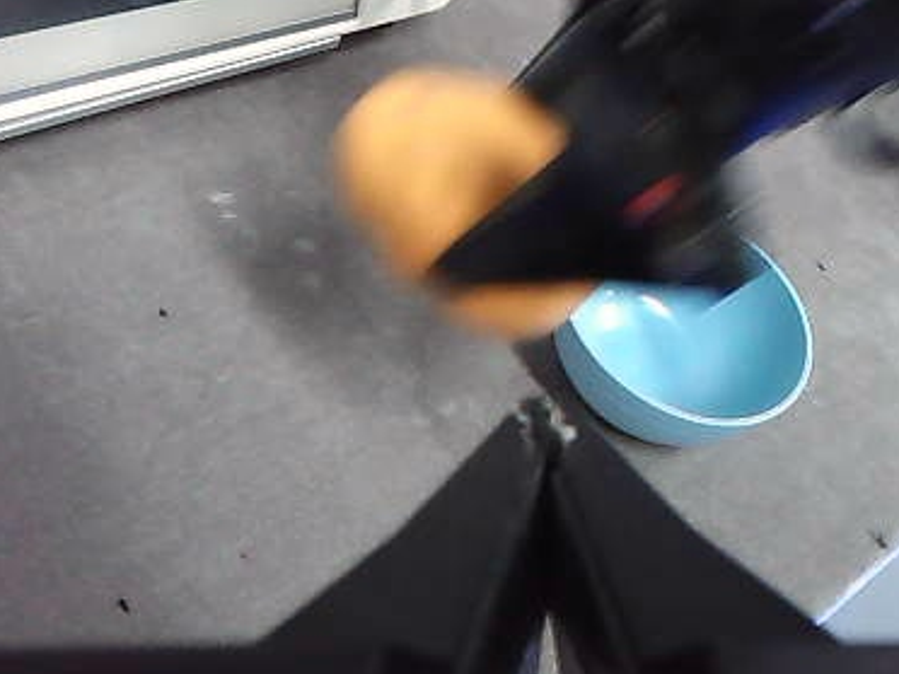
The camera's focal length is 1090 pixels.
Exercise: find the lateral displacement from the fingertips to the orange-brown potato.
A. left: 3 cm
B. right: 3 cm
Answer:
A
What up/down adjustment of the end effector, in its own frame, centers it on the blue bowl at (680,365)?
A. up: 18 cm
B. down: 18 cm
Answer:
B
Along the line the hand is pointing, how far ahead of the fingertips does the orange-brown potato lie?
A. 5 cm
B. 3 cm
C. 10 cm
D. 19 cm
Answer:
D
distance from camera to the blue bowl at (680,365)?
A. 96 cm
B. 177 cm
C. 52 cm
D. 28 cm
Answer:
C
